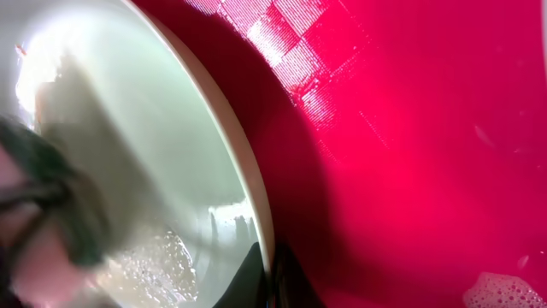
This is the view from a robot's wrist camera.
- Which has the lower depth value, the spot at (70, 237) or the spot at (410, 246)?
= spot at (410, 246)
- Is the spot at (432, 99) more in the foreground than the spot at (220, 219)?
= yes
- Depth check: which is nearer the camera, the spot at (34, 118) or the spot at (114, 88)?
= spot at (114, 88)
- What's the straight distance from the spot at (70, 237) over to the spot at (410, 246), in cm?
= 15.1
